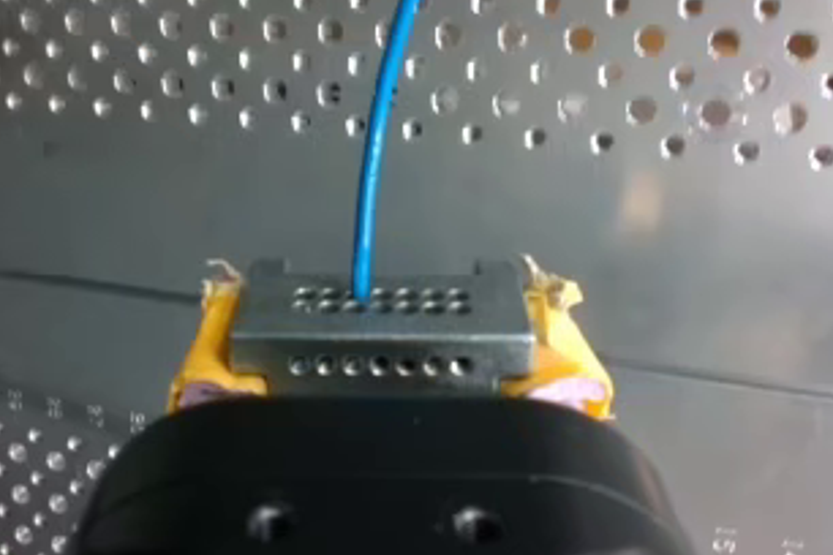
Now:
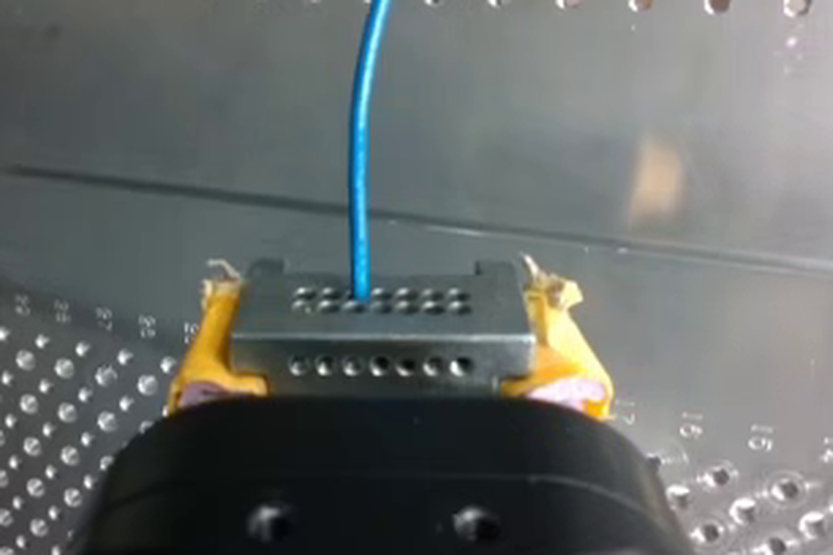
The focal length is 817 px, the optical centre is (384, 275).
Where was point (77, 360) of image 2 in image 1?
[68, 453]
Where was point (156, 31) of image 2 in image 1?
[151, 149]
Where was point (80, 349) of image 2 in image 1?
[71, 443]
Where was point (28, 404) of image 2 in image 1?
[19, 494]
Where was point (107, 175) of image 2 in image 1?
[101, 280]
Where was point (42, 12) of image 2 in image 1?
[40, 130]
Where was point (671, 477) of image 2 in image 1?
out of view
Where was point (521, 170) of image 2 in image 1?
hidden
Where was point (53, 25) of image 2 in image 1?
[51, 140]
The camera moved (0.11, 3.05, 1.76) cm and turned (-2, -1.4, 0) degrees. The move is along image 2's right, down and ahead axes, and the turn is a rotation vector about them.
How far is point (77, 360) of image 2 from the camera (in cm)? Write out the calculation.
In image 1: (68, 453)
Lens distortion: small
With the camera's turn undone = (68, 453) rotated by (2, 1.4, 0) degrees = (93, 422)
Parallax in y = 422 - 360 = 62 px
Pixels from centre = 422 - 275 = 147 px
Depth = (focal length * move down - pixels from centre * move ahead) / parallax = (817 * 3.05 - 147 * 1.76) / 62 = (2491.85 - 258.72) / 62 = 2233.13 / 62 = 36.0 cm
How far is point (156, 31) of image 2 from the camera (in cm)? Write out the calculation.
In image 1: (151, 149)
Lens distortion: small
With the camera's turn undone = (151, 149) rotated by (2, 1.4, 0) degrees = (171, 121)
Parallax in y = 121 - 31 = 90 px
Pixels from centre = 121 - 275 = -154 px
Depth = (focal length * move down - pixels from centre * move ahead) / parallax = (817 * 3.05 - (-154) * 1.76) / 90 = (2491.85 - (-271.04)) / 90 = 2762.89 / 90 = 30.7 cm
